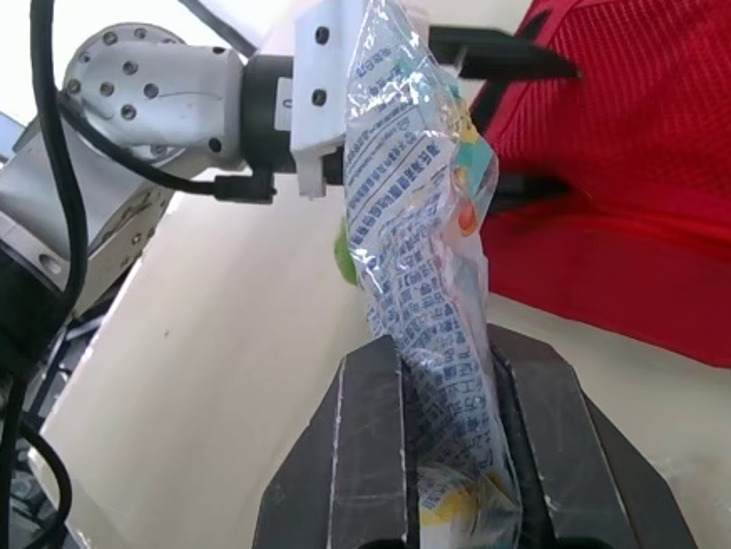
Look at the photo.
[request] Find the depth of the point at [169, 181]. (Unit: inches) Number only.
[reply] 10.4
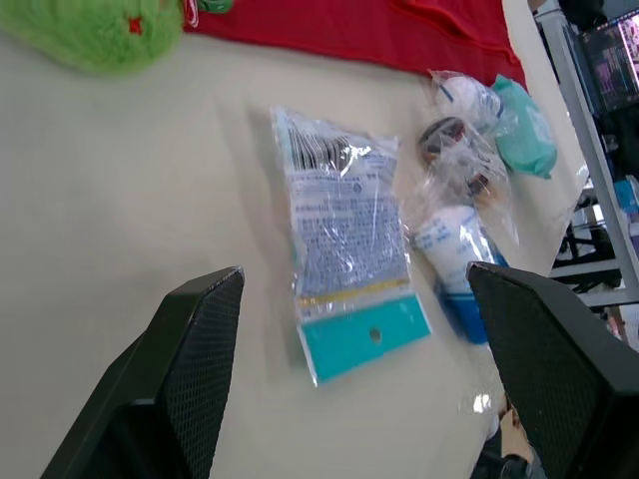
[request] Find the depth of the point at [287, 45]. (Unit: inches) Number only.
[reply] 7.2
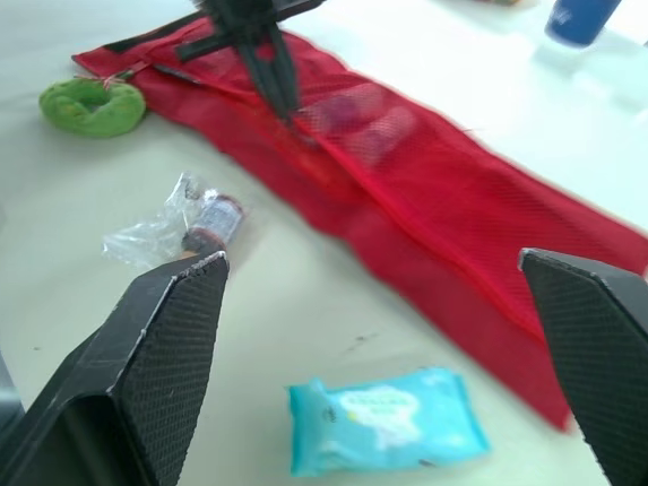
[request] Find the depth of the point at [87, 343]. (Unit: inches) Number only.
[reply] 2.5
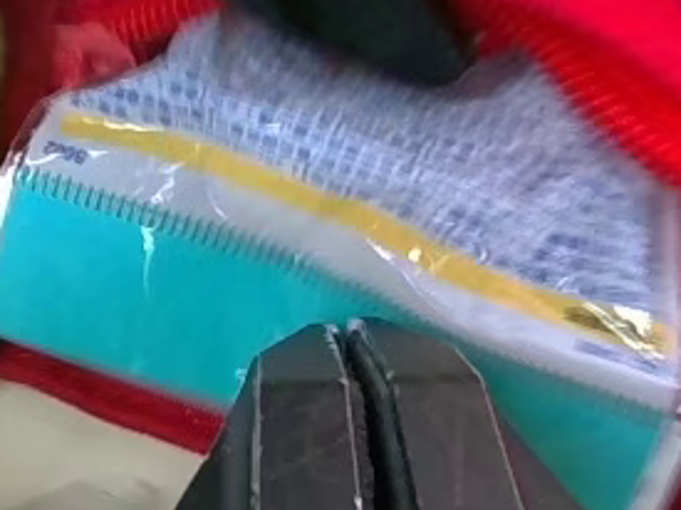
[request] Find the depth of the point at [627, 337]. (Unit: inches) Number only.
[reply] 3.7
